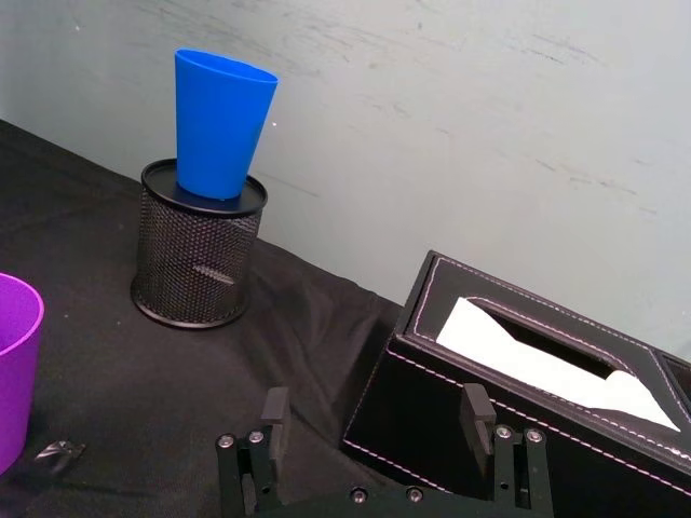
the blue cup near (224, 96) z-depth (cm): 24
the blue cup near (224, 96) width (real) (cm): 5
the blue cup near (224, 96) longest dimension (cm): 9
